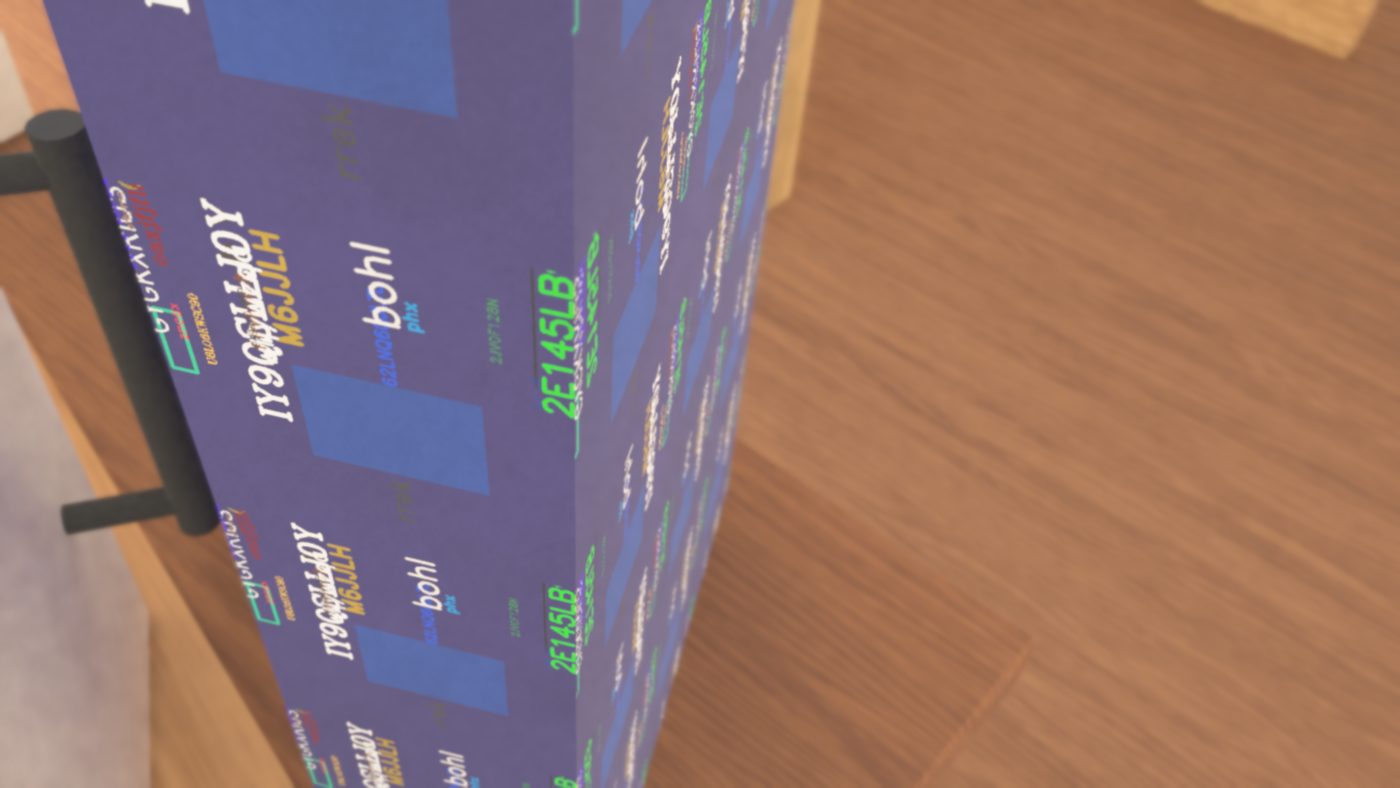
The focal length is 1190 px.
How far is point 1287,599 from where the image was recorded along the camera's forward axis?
1468 mm

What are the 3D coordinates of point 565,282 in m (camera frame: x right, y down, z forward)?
(-0.015, -0.012, 0.131)

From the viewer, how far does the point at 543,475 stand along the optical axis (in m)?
0.155

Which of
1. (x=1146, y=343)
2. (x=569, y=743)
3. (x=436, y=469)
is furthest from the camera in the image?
(x=1146, y=343)

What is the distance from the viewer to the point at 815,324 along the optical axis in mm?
1759

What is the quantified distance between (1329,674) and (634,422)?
145.4 cm

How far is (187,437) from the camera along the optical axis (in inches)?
11.44

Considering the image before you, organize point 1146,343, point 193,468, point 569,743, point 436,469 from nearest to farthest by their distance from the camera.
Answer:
1. point 436,469
2. point 569,743
3. point 193,468
4. point 1146,343

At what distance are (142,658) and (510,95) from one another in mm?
305

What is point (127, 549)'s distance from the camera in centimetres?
39.8

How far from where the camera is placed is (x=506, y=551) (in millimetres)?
169

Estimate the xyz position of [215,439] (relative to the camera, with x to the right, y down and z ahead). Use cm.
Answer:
(-6.8, 0.6, 16.6)

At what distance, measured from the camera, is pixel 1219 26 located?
98.64 inches

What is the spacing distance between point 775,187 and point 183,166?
1.819m

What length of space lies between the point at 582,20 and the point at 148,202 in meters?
0.060

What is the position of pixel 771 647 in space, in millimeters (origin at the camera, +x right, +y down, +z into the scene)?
(23, 83, 391)

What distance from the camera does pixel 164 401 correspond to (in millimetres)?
278

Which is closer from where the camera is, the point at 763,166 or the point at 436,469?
the point at 436,469

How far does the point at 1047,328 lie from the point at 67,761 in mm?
1672

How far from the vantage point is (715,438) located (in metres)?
0.343

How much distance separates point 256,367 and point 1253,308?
1943 millimetres

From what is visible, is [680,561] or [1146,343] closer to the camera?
[680,561]

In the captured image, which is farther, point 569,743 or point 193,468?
point 193,468
